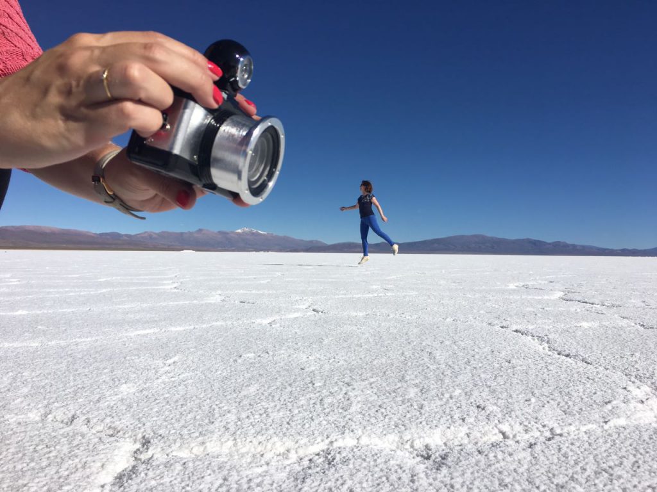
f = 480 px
Of the camera and the silver bracelet, the camera is closer to the camera.
Measured from the camera, the lens glass located at (264, 161) is 33 centimeters away.
The span of the camera from edge to edge is 9 centimeters.
The physical width of the silver camera lens comes out to 5 centimeters.
The real-world distance between the camera located at (217, 136) and the lens glass located at (264, 161) is approximately 6 centimeters.
